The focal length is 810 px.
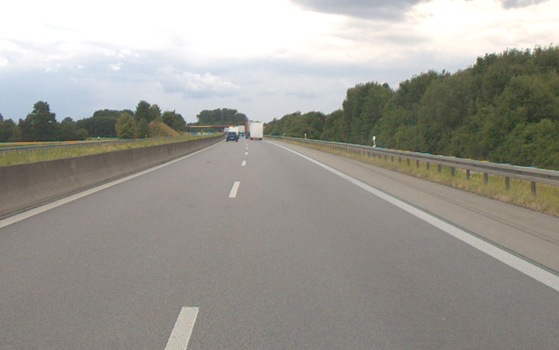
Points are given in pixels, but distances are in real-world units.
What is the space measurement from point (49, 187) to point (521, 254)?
11.2m

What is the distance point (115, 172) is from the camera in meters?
26.0

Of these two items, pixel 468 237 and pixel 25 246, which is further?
pixel 468 237

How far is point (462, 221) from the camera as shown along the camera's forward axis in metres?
14.2

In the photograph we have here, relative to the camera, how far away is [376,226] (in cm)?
1326

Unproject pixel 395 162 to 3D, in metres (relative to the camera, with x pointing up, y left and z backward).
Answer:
(0.55, -5.03, -35.34)

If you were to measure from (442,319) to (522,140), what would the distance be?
249 ft

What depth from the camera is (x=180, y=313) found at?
268 inches

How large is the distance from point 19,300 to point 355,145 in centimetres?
4431

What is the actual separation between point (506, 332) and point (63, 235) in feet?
23.9

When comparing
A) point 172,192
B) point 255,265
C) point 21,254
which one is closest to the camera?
point 255,265

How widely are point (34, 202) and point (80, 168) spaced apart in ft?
17.1

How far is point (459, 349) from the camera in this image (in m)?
5.81

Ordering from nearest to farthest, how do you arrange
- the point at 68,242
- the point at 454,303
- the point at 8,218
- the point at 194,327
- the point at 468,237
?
the point at 194,327 < the point at 454,303 < the point at 68,242 < the point at 468,237 < the point at 8,218

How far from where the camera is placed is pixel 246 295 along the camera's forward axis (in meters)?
7.63

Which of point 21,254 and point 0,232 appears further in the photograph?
point 0,232

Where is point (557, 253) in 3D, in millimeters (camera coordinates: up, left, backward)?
(-945, -3533, -10453)

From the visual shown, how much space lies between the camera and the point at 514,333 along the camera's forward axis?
20.6ft

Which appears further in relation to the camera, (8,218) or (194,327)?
(8,218)

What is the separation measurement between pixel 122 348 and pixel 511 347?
2748 mm

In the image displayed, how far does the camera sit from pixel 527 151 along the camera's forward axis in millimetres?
76239

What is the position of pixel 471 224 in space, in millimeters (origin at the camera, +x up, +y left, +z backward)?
(-778, -3196, -13644)

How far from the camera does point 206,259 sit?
9795 millimetres
